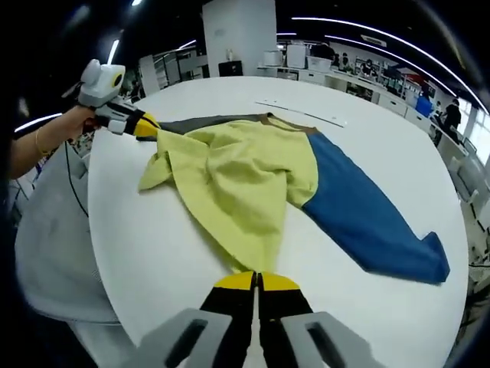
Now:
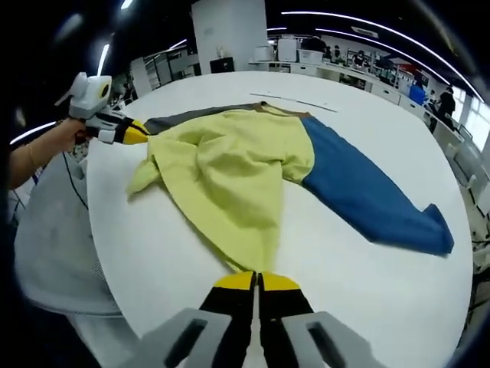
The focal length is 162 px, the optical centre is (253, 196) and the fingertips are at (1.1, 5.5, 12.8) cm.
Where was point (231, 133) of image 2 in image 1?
[239, 142]
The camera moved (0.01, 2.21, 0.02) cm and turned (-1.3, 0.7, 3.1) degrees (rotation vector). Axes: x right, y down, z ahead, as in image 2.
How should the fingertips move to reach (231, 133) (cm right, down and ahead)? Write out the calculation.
Match in image 1: (239, 142)
Lens distortion: too large to triangulate
Depth: about 23.9 cm
Right of the camera: about -3.4 cm
Down from the camera: about -9.9 cm
Offset = (right, down, depth) - fingertips = (-3.4, -9.9, 23.9) - (1.1, 5.5, 12.8) = (-4.5, -15.4, 11.1) cm
Between the fingers? no
